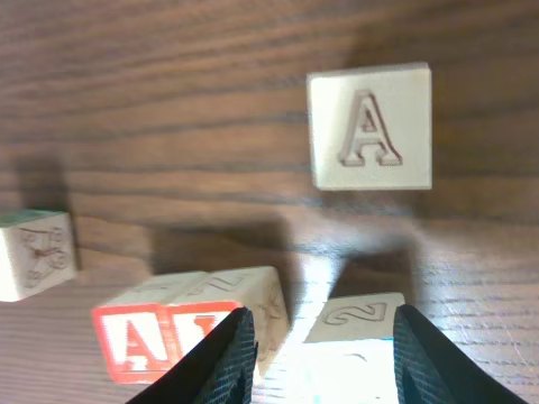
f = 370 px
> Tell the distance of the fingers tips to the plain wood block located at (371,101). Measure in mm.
About 61 mm.
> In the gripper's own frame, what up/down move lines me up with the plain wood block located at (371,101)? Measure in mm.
Up: 56 mm.
